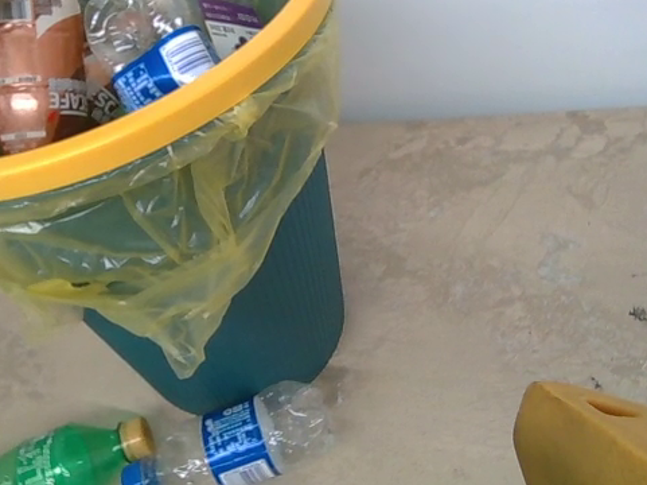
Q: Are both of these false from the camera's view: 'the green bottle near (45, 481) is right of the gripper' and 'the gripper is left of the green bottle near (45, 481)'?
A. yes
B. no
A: A
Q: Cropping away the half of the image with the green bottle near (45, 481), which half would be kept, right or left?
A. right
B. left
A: A
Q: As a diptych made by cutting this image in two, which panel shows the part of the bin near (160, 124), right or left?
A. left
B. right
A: A
